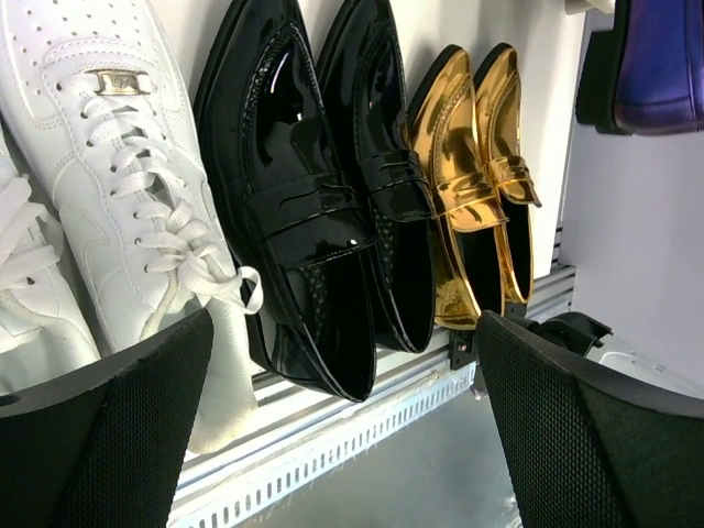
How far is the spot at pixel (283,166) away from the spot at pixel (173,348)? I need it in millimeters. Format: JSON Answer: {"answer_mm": 195}
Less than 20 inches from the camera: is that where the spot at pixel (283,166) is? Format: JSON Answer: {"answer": true}
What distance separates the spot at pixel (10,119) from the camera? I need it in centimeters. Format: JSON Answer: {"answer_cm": 21}
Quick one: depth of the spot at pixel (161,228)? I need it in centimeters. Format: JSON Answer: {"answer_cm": 20}
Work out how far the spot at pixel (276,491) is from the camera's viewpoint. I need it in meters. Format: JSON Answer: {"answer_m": 0.42}
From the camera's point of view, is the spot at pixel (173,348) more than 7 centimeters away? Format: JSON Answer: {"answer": true}
